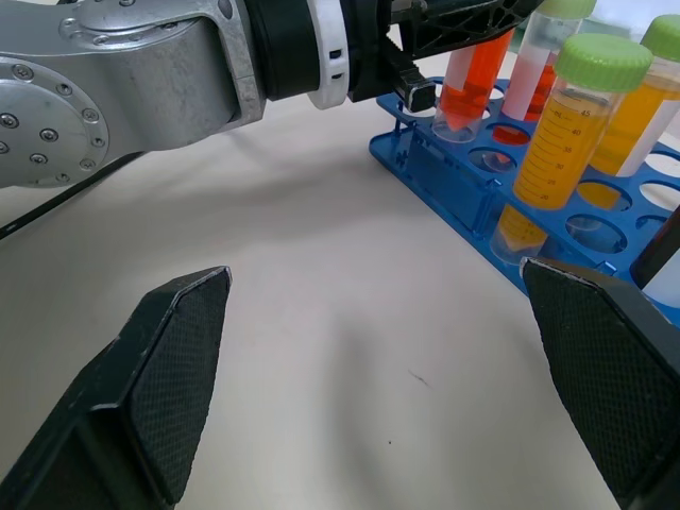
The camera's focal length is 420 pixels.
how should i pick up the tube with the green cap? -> grip it gently, lift straight up, keep it upright
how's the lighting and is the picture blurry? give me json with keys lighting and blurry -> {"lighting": "bright with soft shadows", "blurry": false}
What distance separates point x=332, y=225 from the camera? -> 10.0 inches
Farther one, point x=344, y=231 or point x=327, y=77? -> point x=344, y=231
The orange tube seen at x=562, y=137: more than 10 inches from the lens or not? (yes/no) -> no
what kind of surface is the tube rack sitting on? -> it's on a smooth, white tabletop with a few small marks.
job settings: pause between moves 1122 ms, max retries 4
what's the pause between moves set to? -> 1122 ms
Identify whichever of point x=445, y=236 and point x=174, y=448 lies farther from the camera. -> point x=445, y=236
